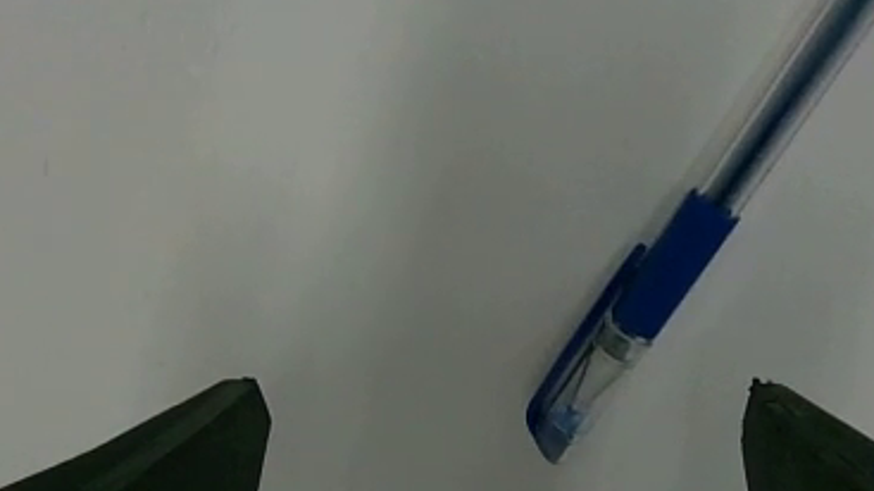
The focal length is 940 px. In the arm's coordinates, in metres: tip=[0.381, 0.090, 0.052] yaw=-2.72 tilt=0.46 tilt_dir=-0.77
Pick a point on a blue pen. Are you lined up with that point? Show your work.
Blue pen: at (653, 280)
Where the gripper would land: (541, 296)
Error right in the image ≈ 0.022 m
Error up in the image ≈ 0.007 m
Image right, in the arm's axes = (cos(yaw), sin(yaw)) = (cos(-2.72), sin(-2.72)) = (-0.912, -0.409)
Image up, in the arm's axes = (-sin(yaw), cos(yaw)) = (0.409, -0.912)
Move = error right × image right + error up × image up = 0.022 × (-0.912, -0.409) + 0.007 × (0.409, -0.912) = (-0.017, -0.015) m
New position = tip + move = (0.381, 0.090) + (-0.017, -0.015) = (0.364, 0.075) m
Distance to move = √((-0.017)² + (-0.015)²) = 0.023 m
Lined up (within 0.02 m)? 0.023 ≥ 0.02, so no
